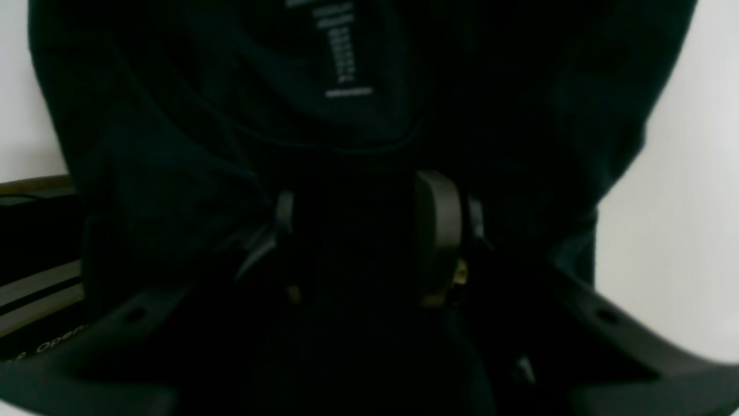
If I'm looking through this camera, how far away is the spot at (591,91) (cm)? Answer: 10.9 cm
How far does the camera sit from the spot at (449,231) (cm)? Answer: 8.4 cm
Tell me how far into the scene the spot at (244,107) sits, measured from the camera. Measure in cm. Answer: 11.7 cm
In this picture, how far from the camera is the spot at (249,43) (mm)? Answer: 113 mm
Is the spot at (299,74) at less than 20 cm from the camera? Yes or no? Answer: yes
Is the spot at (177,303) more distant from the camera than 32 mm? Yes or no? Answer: yes
